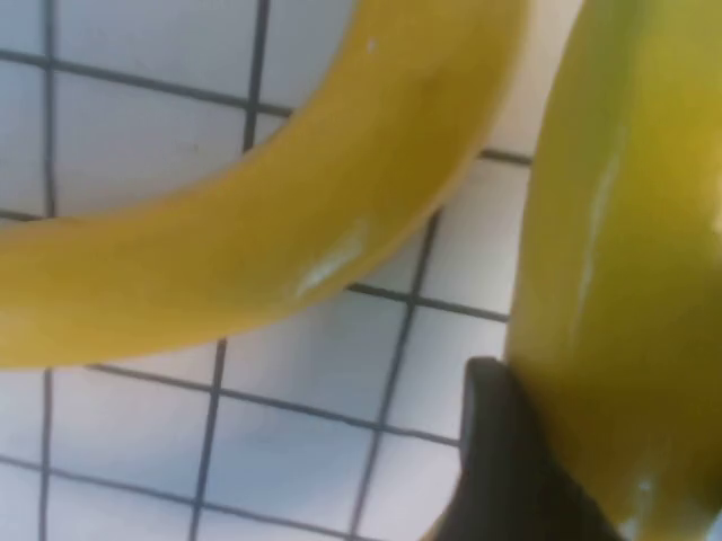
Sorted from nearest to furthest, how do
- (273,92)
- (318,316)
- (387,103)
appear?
(387,103) < (273,92) < (318,316)

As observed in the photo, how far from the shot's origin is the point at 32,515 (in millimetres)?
225

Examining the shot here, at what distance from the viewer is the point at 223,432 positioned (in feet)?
0.68

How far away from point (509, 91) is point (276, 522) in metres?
0.14

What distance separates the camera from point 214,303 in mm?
155

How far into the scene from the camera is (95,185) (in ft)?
0.59

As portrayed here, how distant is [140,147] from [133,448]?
0.09 m

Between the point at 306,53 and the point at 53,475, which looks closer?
the point at 306,53

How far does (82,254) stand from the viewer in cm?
15.5

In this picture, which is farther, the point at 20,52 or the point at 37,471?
the point at 37,471

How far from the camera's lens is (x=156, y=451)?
0.693ft

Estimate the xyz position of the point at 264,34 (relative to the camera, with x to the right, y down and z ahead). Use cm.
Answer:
(-2.2, -5.9, 16.0)

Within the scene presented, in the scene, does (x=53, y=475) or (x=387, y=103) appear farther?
(x=53, y=475)

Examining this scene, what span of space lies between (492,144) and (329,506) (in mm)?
119

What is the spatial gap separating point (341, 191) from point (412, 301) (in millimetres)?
47

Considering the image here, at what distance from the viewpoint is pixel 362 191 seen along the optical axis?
14.9 cm

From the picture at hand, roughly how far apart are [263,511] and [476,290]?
0.10 meters

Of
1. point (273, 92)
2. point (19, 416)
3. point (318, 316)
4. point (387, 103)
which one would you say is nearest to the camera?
point (387, 103)

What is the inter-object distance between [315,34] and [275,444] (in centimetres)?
11.7

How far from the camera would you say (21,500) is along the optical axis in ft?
0.73

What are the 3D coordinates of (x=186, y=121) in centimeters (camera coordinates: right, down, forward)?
(-4.3, -4.1, 17.1)

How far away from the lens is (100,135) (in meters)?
0.17

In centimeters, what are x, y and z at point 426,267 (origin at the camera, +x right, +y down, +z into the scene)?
(1.8, -0.5, 18.1)
